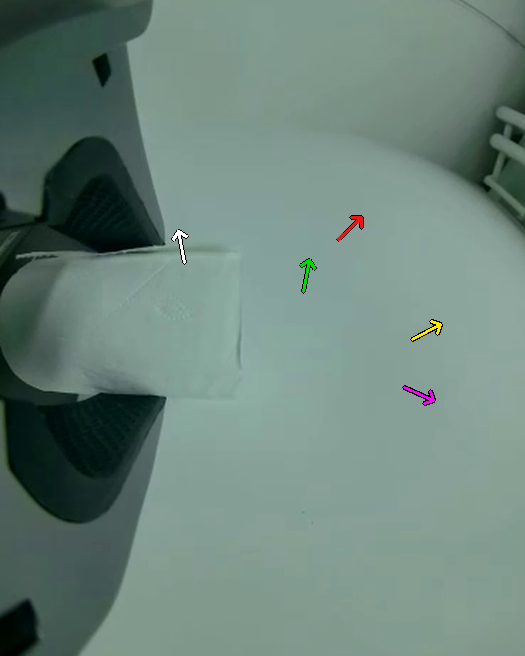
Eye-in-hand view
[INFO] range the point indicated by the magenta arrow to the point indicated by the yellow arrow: 10.6 centimetres
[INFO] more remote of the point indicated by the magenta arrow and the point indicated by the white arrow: The point indicated by the white arrow
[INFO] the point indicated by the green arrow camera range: 25.4 centimetres
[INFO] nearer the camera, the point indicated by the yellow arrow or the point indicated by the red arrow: The point indicated by the yellow arrow
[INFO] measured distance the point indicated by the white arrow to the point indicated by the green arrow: 17.9 centimetres
